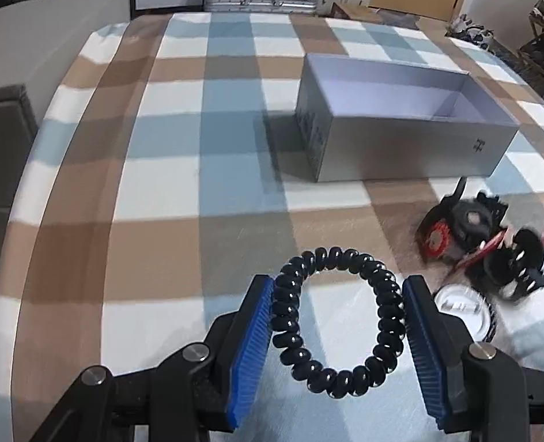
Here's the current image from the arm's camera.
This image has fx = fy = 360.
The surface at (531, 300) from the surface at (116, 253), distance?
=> The real-world distance between the surface at (531, 300) and the surface at (116, 253) is approximately 29.5 centimeters.
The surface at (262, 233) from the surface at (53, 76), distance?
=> The real-world distance between the surface at (262, 233) and the surface at (53, 76) is approximately 30.4 centimeters.
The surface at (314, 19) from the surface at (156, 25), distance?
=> The real-world distance between the surface at (314, 19) and the surface at (156, 25) is approximately 25.6 centimeters.
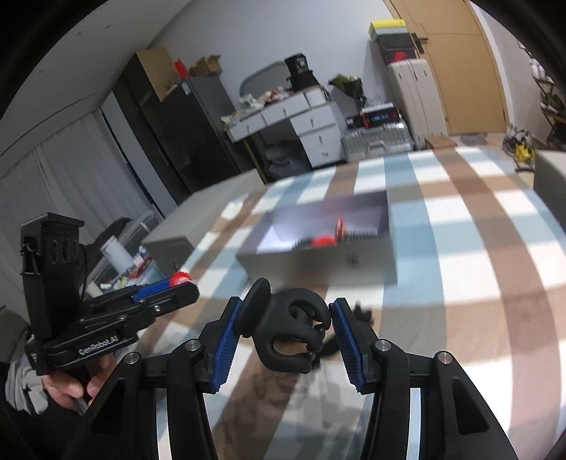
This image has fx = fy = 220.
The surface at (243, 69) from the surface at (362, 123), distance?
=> The real-world distance between the surface at (243, 69) and the surface at (362, 123) is approximately 142.6 centimeters.
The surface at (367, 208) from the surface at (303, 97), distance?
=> The real-world distance between the surface at (367, 208) and the surface at (303, 97) is approximately 151.8 centimeters.
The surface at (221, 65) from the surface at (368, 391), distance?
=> The real-world distance between the surface at (221, 65) and the surface at (368, 391) is approximately 265.1 centimeters.
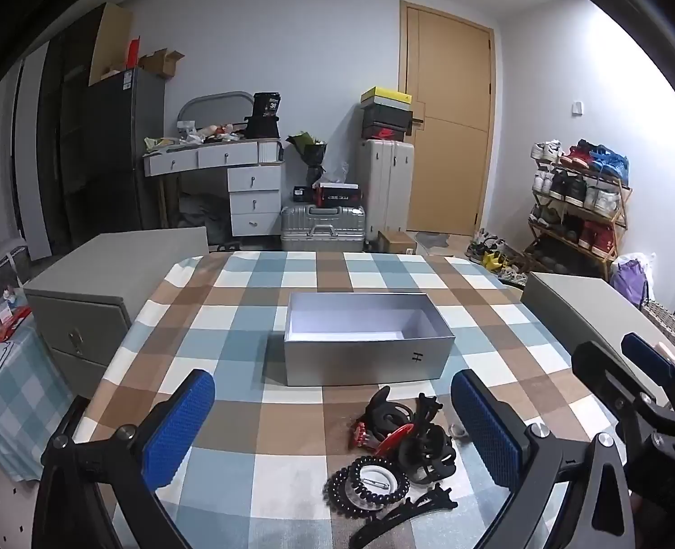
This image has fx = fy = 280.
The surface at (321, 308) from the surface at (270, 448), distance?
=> The real-world distance between the surface at (321, 308) and the surface at (270, 448) is approximately 18.5 centimeters.
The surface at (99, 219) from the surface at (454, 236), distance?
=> The real-world distance between the surface at (99, 219) and the surface at (454, 236) is approximately 298.7 centimeters.
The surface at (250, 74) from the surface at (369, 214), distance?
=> The real-world distance between the surface at (250, 74) and the surface at (369, 214) is approximately 143.6 centimeters.
